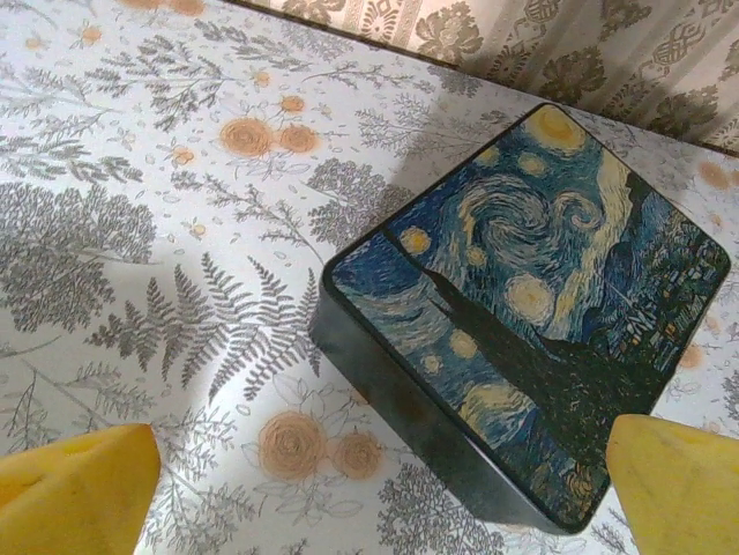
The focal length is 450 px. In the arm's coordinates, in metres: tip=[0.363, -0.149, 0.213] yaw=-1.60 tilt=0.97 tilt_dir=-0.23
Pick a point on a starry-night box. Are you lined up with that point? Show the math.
Starry-night box: pixel (542, 300)
Spot straight below the gripper: (285, 491)
Offset right in the image ~ 0.128 m
Offset up in the image ~ 0.097 m
Image right, in the arm's axes = (cos(yaw), sin(yaw)) = (cos(-1.60), sin(-1.60)) = (-0.029, -1.000)
Image up, in the arm's axes = (-sin(yaw), cos(yaw)) = (1.000, -0.029)
Move = offset right * image right + offset up * image up = 0.128 * (-0.029, -1.000) + 0.097 * (1.000, -0.029) = (0.093, -0.131) m
New position = tip + move = (0.363, -0.149) + (0.093, -0.131) = (0.456, -0.280) m
Length of the move = sqrt(0.093**2 + (-0.131)**2) = 0.161 m
Lined up (within 0.02 m)? 0.161 >= 0.02, so no
